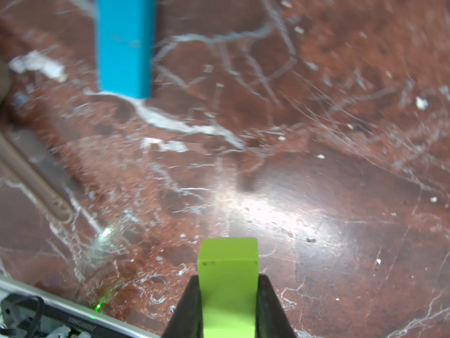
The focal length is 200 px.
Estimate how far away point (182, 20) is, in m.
0.127
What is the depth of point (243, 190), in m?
0.158
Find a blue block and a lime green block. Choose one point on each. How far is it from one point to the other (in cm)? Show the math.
Blue block: pixel (124, 26), depth ≈ 11.9 cm
Lime green block: pixel (228, 257), depth ≈ 7.8 cm
Offset across the image ≈ 13.1 cm
Depth offset = 11.9 - 7.8 = 4.1 cm
Total distance = √(offset across the image² + depth offset²) = √(13.1² + 4.1²) = 13.7 cm
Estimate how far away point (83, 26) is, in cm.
13.6
